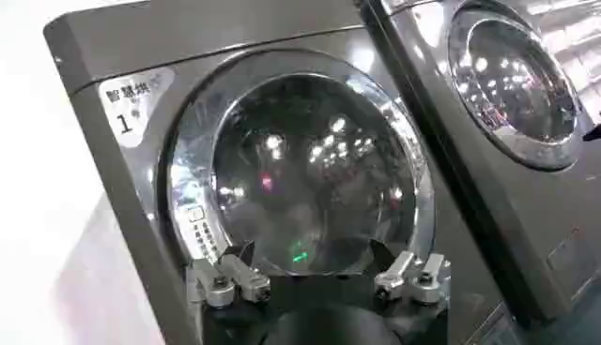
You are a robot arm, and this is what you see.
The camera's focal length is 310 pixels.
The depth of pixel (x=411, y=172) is 66.2 centimetres.
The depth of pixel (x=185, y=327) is 47.2 centimetres.
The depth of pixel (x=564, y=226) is 81.6 centimetres.
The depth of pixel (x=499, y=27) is 101.8 centimetres.
